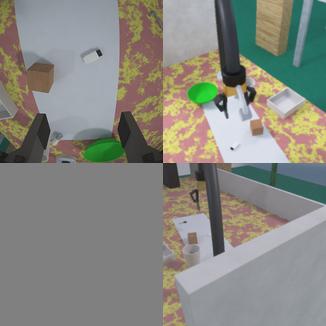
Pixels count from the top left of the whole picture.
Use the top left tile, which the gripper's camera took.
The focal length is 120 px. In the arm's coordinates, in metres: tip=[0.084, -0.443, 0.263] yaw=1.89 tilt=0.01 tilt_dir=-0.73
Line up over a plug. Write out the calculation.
Plug: pixel (92, 56)
Going straight down, the gripper lands at: (83, 62)
Gap right in the image ≈ 0.020 m
Gap up in the image ≈ 0.016 m
Image right, in the arm's axes = (cos(yaw), sin(yaw)) = (cos(1.89), sin(1.89)) = (-0.314, 0.949)
Image up, in the arm's axes = (-sin(yaw), cos(yaw)) = (-0.949, -0.314)
Move = gap right · image right + gap up · image up = 0.020 · (-0.314, 0.949) + 0.016 · (-0.949, -0.314) = (-0.021, 0.014) m
Target = tip + move = (0.084, -0.443) + (-0.021, 0.014) = (0.063, -0.429) m
Distance to move = √((-0.021)² + 0.014²) = 0.025 m
Lined up already (within 0.02 m)? 0.025 ≥ 0.02, so no
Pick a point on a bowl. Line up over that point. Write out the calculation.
Bowl: pixel (104, 150)
Going straight down, the gripper lands at: (83, 62)
Gap right in the image ≈ 0.079 m
Gap up in the image ≈ -0.359 m
Image right, in the arm's axes = (cos(yaw), sin(yaw)) = (cos(1.89), sin(1.89)) = (-0.314, 0.949)
Image up, in the arm's axes = (-sin(yaw), cos(yaw)) = (-0.949, -0.314)
Move = gap right · image right + gap up · image up = 0.079 · (-0.314, 0.949) + (-0.359) · (-0.949, -0.314) = (0.316, 0.188) m
Target = tip + move = (0.084, -0.443) + (0.316, 0.188) = (0.400, -0.255) m
Distance to move = √(0.316² + 0.188²) = 0.368 m
Lined up already (within 0.02 m)? 0.368 ≥ 0.02, so no
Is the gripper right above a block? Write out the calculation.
Block: pixel (40, 77)
Going straight down, the gripper lands at: (83, 62)
Gap right in the image ≈ -0.085 m
Gap up in the image ≈ -0.012 m
Image right, in the arm's axes = (cos(yaw), sin(yaw)) = (cos(1.89), sin(1.89)) = (-0.314, 0.949)
Image up, in the arm's axes = (-sin(yaw), cos(yaw)) = (-0.949, -0.314)
Move = gap right · image right + gap up · image up = -0.085 · (-0.314, 0.949) + (-0.012) · (-0.949, -0.314) = (0.038, -0.077) m
Target = tip + move = (0.084, -0.443) + (0.038, -0.077) = (0.122, -0.520) m
Distance to move = √(0.038² + (-0.077)²) = 0.086 m
Lined up (within 0.02 m)? 0.086 ≥ 0.02, so no
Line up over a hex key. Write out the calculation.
Hex key: pixel (157, 18)
Going straight down, the gripper lands at: (83, 62)
Gap right in the image ≈ 0.171 m
Gap up in the image ≈ 0.110 m
Image right, in the arm's axes = (cos(yaw), sin(yaw)) = (cos(1.89), sin(1.89)) = (-0.314, 0.949)
Image up, in the arm's axes = (-sin(yaw), cos(yaw)) = (-0.949, -0.314)
Move = gap right · image right + gap up · image up = 0.171 · (-0.314, 0.949) + 0.110 · (-0.949, -0.314) = (-0.158, 0.128) m
Target = tip + move = (0.084, -0.443) + (-0.158, 0.128) = (-0.074, -0.315) m
Distance to move = √((-0.158)² + 0.128²) = 0.203 m
Lined up already (within 0.02 m)? 0.203 ≥ 0.02, so no
